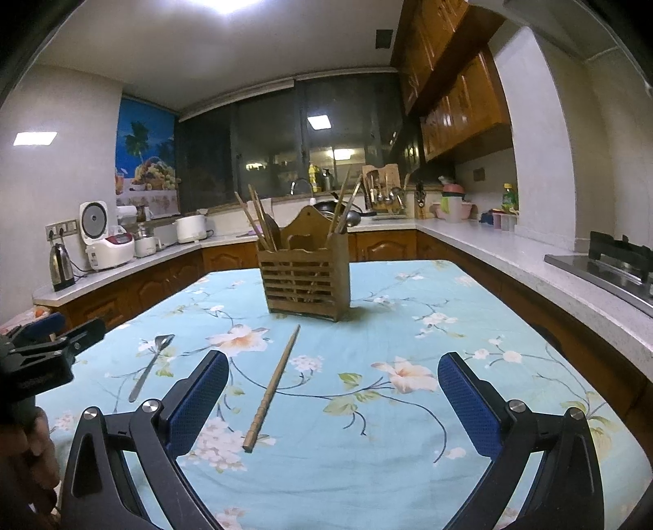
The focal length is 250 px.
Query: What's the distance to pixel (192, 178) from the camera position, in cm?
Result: Somewhere near 214.9cm.
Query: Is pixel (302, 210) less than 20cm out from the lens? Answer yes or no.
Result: No
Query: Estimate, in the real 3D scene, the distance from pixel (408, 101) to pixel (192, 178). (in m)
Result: approx 2.162m
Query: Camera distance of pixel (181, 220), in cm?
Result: It's roughly 170.9cm from the lens.
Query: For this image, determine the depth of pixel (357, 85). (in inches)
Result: The camera is 69.9in from pixel (357, 85).
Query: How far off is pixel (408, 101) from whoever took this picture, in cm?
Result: Maybe 155.1cm.
